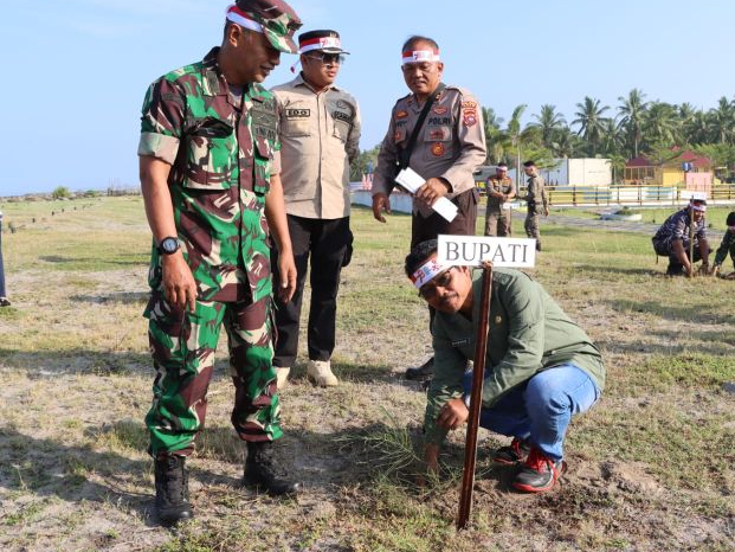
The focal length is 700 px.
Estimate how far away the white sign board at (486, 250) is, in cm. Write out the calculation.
Edge pixels: (436, 249), (536, 251)
Actual span ≈ 35.4 cm
Span in pixels = sqrt((536 - 436)^2 + (251 - 249)^2) = 100 px
Depth = focal length * actual span / span in pixels = 700 * 35.4 / 100 = 247.8 cm
